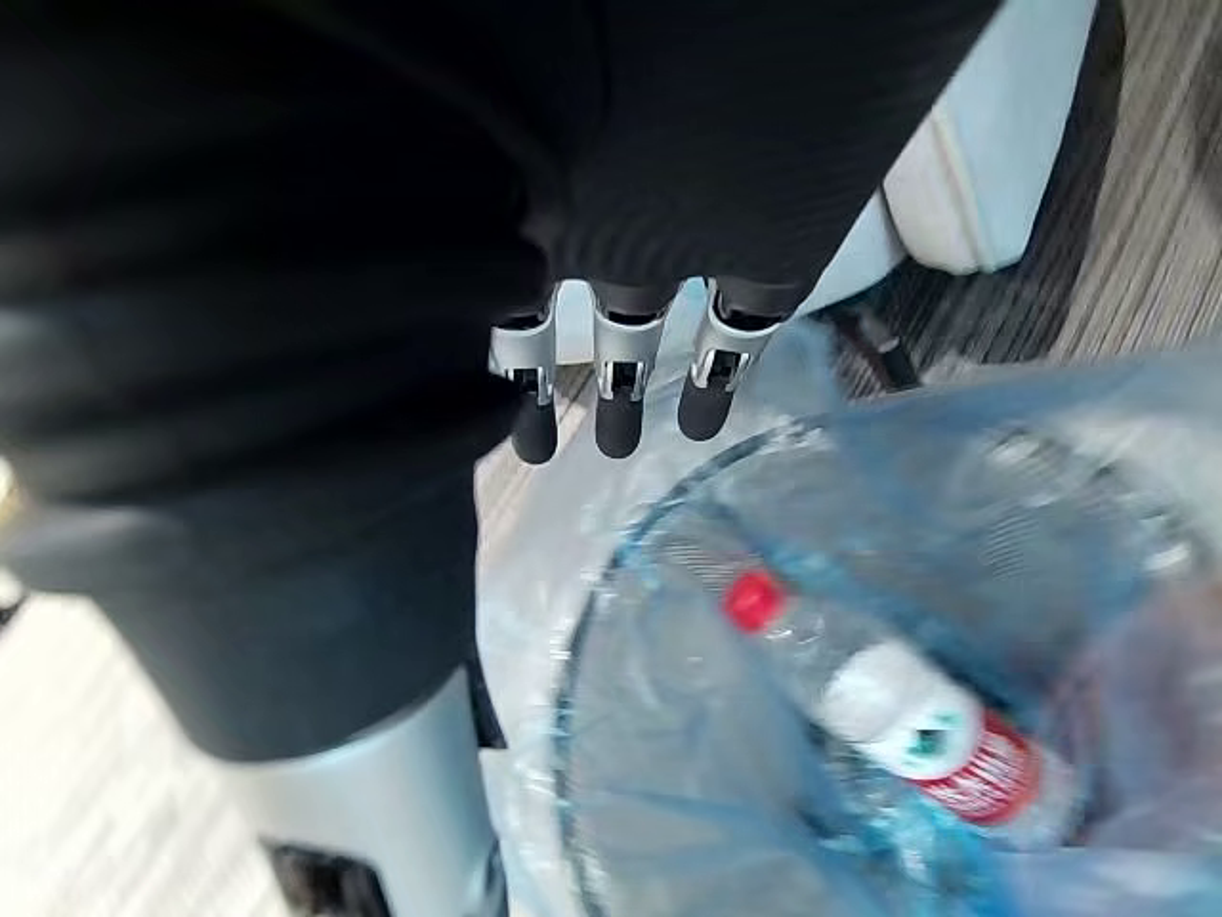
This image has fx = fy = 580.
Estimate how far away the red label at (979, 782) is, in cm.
24.7
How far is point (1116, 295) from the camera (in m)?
0.392
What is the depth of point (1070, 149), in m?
0.449
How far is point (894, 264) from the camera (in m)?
0.449
